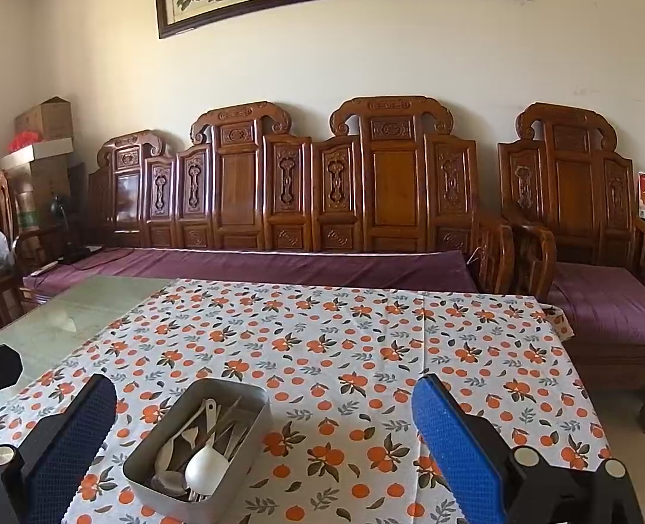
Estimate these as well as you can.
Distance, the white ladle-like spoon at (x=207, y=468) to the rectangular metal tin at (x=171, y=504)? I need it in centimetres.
Around 6.2 centimetres.
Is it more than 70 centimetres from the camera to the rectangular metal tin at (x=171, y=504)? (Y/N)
N
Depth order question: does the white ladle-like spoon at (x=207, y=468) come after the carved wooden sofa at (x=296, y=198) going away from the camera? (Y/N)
N
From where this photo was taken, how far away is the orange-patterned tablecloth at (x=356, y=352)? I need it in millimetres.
Its depth is about 651 millimetres.
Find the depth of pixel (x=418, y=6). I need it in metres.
Somewhere near 1.280 metres.
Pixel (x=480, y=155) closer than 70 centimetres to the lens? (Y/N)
N
